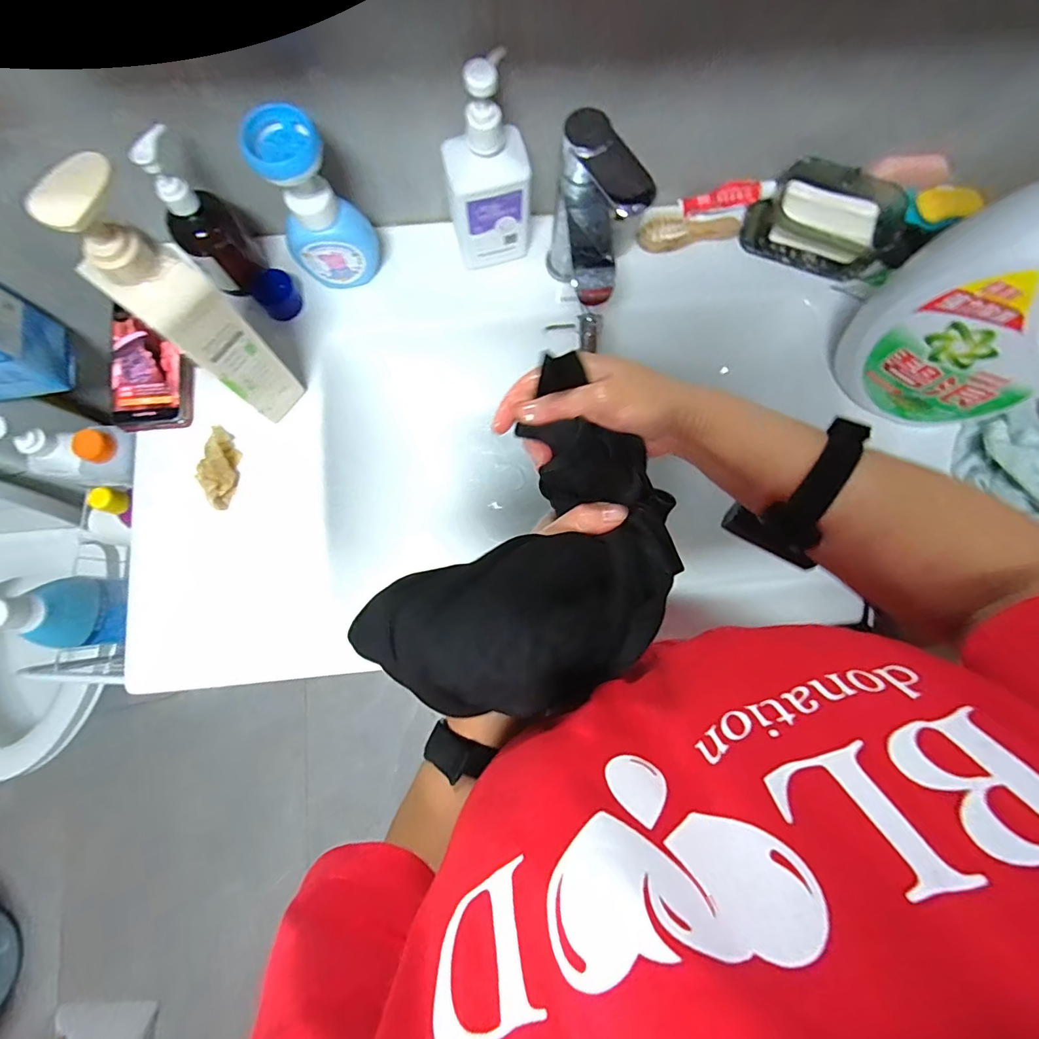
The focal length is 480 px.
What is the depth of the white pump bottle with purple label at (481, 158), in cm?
47.9
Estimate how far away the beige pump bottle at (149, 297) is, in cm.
41.2
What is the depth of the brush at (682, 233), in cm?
57.6
